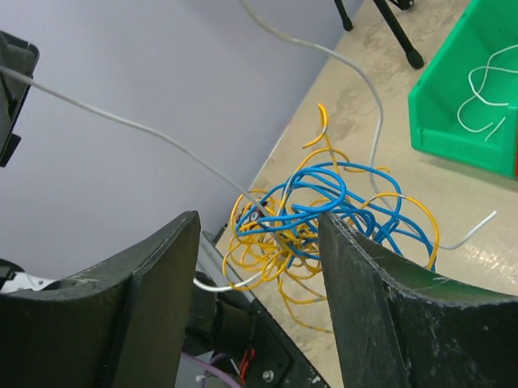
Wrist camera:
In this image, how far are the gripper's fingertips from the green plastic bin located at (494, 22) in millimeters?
Roughly 401mm

